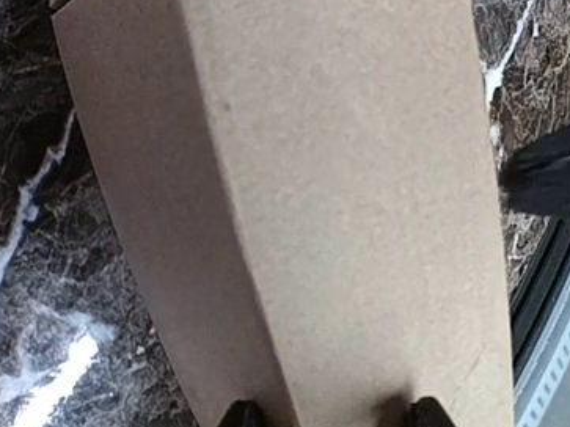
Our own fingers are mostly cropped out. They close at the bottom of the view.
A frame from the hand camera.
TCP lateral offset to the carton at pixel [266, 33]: 1.0 centimeters left.
